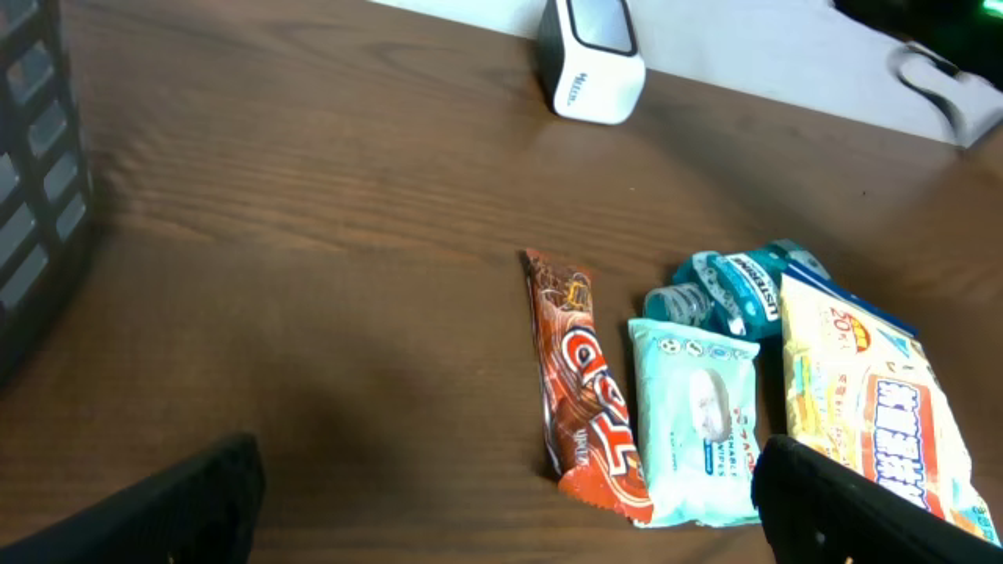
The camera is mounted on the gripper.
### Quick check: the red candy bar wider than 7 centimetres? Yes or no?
no

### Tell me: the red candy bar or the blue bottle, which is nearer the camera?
the red candy bar

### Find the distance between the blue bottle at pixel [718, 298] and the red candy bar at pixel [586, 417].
14 centimetres

